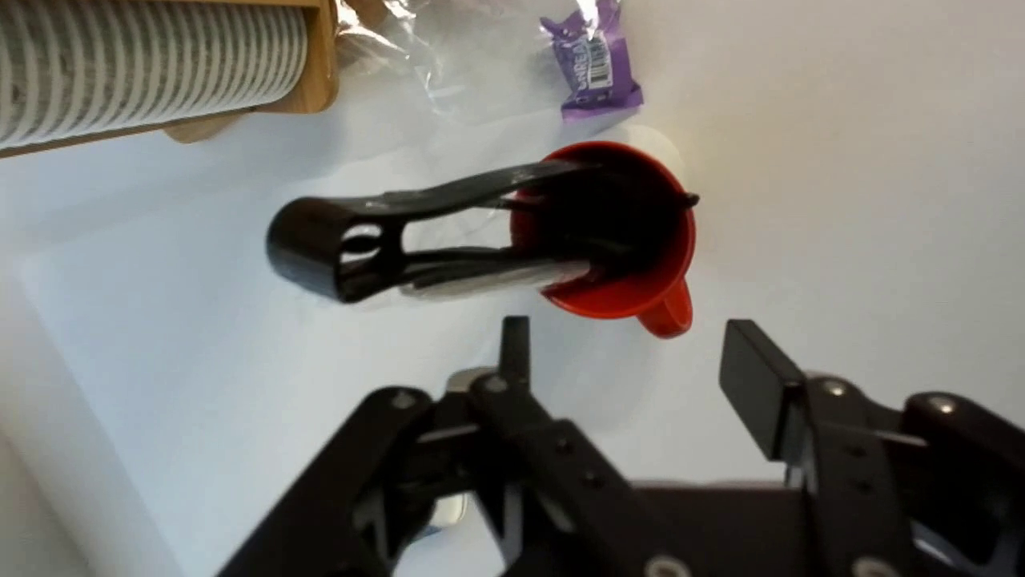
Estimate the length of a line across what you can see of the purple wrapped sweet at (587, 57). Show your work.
Physical span ≈ 4.0 cm
Edges: (558, 65), (627, 48)
Span in the image = √((627 − 558)² + (65 − 48)²) = 71 px
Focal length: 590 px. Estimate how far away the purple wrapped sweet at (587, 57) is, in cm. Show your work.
Distance from the camera = focal length × physical span ÷ span in the image = 590 × 4.0 ÷ 71 = 33.2 cm
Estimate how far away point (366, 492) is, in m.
0.091
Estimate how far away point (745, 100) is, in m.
0.335
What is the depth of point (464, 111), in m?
0.379
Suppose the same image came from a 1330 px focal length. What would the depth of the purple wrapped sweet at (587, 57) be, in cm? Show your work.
Distance from the camera = focal length × physical span ÷ span in the image = 1330 × 4.0 ÷ 71 = 74.9 cm
